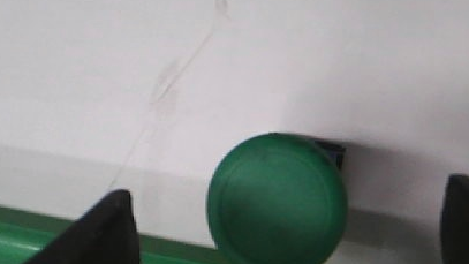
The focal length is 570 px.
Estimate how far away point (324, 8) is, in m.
0.241
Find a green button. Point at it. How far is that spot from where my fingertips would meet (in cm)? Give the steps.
Where the fingertips would meet: at (298, 226), depth: about 11.7 cm
Green button: at (275, 194), depth: about 15.6 cm
Ahead = object depth - fingertip depth = 15.6 - 11.7 = 3.9 cm
Right of the fingertips: about -0.5 cm
Down from the fingertips: about 0.2 cm
Straight-line distance = sqrt(ahead^2 + right^2 + down^2) = sqrt(3.9^2 + (-0.5)^2 + 0.2^2) = 3.9 cm
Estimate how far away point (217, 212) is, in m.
0.156
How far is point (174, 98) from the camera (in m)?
0.242
